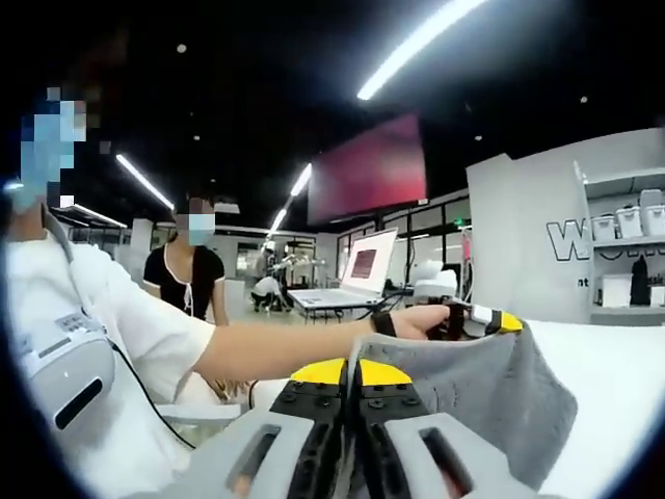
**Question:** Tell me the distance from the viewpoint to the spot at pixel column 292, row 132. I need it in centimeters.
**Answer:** From the viewpoint of this photo, the spot at pixel column 292, row 132 is 245.7 cm away.

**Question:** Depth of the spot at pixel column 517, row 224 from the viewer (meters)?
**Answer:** In camera coordinates, the spot at pixel column 517, row 224 has a depth of 2.054 m.

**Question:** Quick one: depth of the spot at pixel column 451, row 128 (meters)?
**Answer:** The spot at pixel column 451, row 128 has a depth from the camera of 2.085 m.

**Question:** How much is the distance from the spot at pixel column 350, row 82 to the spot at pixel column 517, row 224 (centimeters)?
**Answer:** Going straight from the spot at pixel column 350, row 82 to the spot at pixel column 517, row 224 covers 247.4 cm.

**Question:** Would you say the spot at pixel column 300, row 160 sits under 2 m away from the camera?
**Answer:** nope

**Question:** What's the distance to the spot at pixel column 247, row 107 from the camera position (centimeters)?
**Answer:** From the viewpoint of this photo, the spot at pixel column 247, row 107 is 188.9 cm away.

